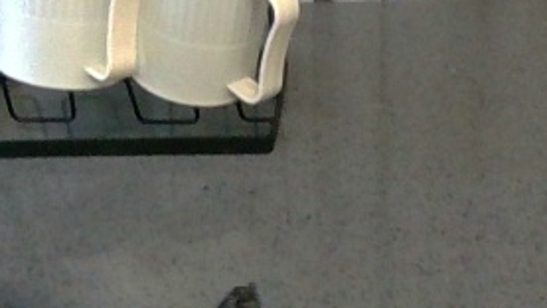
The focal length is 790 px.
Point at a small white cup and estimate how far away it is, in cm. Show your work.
Location: (208, 46)
Edges: (142, 1), (298, 8)
Apparent span = √((298 - 142)² + (8 - 1)²) = 156 px
Real span ≈ 8.9 cm
Depth = focal length × real span / apparent span = 790 × 8.9 / 156 = 45.1 cm
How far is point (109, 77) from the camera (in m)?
0.460
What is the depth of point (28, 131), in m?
0.553
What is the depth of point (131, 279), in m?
0.419
